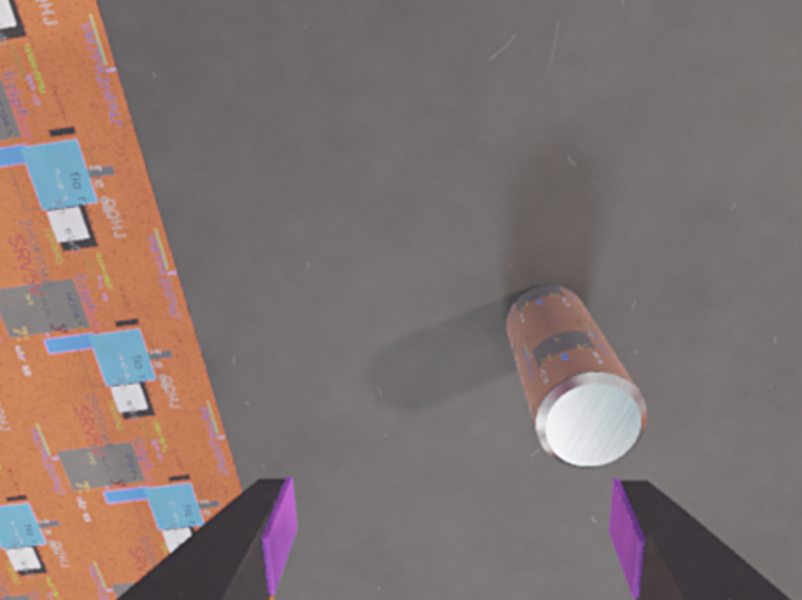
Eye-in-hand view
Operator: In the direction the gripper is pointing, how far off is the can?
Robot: 12.3cm.
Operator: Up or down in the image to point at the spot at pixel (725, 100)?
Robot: Up.
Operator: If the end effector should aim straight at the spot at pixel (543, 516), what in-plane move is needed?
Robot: Right: 7.3cm, down: 20.0cm.
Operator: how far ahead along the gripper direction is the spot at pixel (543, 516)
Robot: 26.1cm.
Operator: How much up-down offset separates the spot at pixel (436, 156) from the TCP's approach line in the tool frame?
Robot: Up: 6.9cm.
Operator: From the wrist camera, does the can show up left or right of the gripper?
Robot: Right.
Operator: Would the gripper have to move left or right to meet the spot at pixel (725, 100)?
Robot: Right.
